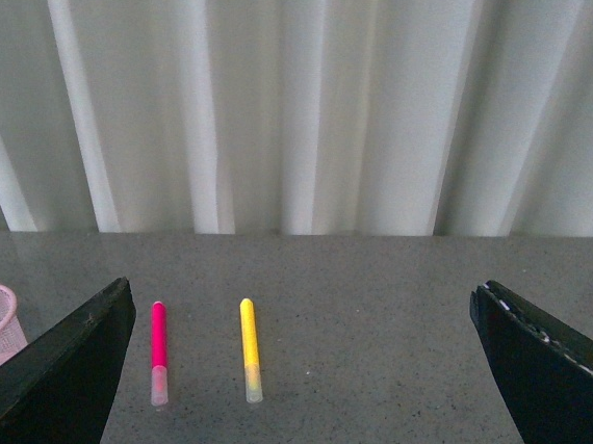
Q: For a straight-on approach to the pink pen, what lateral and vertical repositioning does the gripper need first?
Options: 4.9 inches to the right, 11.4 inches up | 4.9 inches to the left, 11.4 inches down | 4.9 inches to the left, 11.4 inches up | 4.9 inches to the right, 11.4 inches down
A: 4.9 inches to the left, 11.4 inches down
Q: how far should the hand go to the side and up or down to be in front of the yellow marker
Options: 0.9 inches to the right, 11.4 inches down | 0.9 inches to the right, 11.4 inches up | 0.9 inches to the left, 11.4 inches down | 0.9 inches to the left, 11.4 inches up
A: 0.9 inches to the left, 11.4 inches down
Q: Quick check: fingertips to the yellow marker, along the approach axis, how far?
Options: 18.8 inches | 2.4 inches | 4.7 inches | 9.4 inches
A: 9.4 inches
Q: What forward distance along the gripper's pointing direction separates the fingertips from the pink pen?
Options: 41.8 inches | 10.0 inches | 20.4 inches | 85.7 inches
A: 10.0 inches
